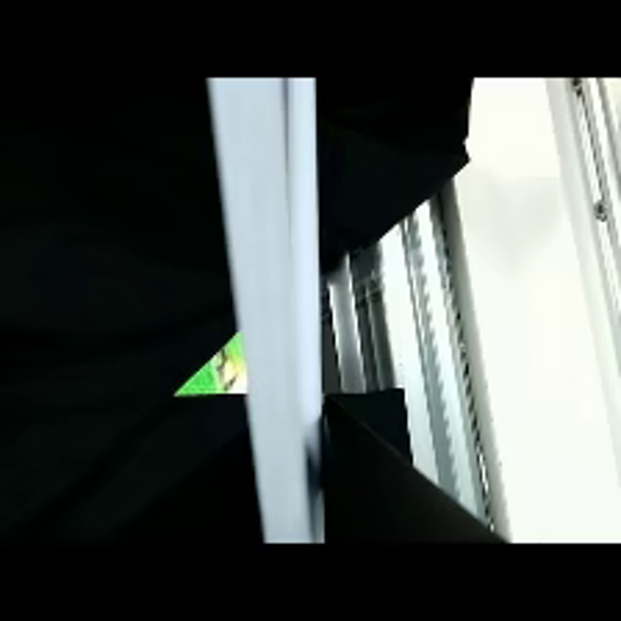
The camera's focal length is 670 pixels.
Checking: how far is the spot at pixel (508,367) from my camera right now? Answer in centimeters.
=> The depth is 32.0 centimeters.
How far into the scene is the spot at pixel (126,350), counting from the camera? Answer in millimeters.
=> Estimated at 255 millimeters.
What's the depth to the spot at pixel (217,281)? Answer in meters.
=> Looks like 0.266 meters.
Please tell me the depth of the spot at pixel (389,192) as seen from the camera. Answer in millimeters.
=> Depth: 291 millimeters.
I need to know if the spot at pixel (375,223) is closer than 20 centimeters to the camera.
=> No
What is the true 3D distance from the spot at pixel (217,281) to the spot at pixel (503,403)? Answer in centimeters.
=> Roughly 15.1 centimeters.
